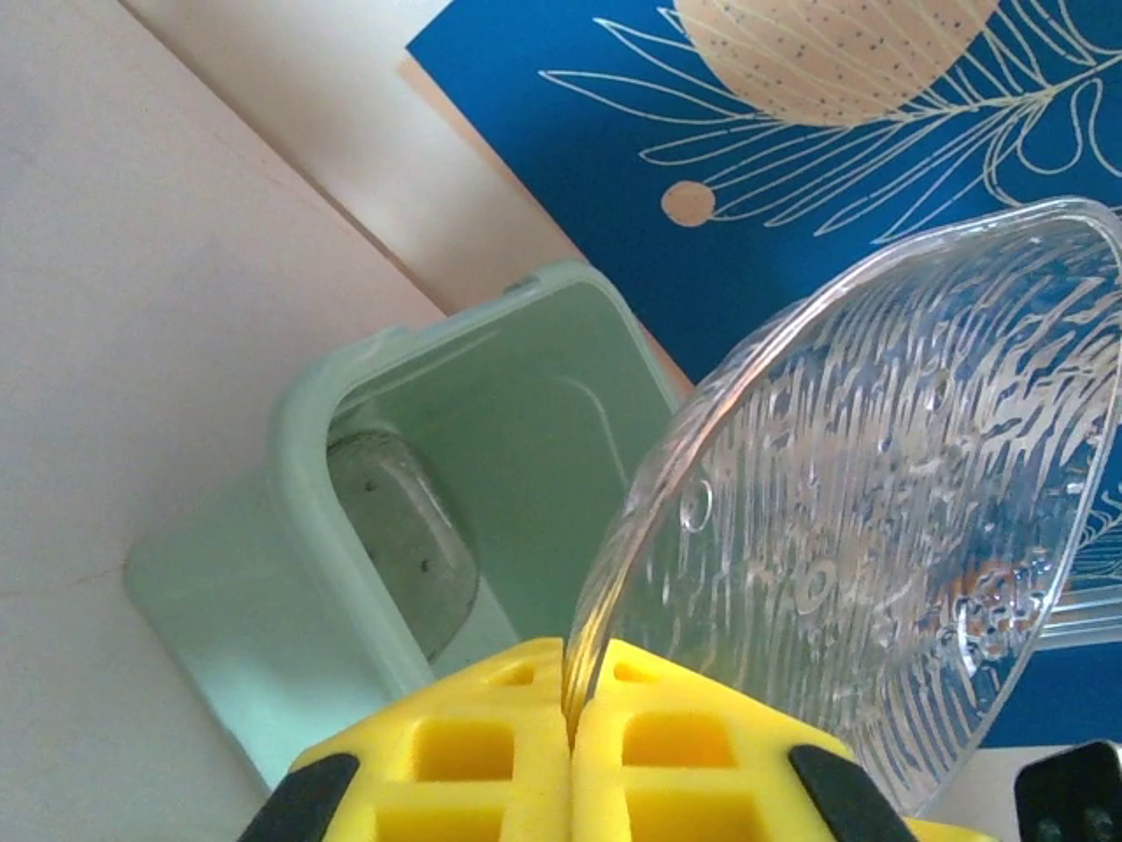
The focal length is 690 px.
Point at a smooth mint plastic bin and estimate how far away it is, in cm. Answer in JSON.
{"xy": [484, 437], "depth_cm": 46.3}
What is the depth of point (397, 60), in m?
0.43
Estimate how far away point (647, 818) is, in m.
0.06
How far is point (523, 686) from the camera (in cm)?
7.8
